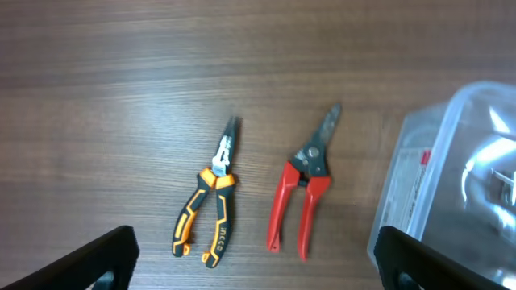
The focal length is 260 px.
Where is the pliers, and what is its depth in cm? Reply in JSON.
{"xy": [305, 170], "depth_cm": 27.8}
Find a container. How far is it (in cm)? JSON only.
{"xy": [448, 197], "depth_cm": 27.7}
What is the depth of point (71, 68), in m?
0.31
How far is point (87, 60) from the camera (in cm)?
31.1
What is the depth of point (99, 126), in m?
0.31
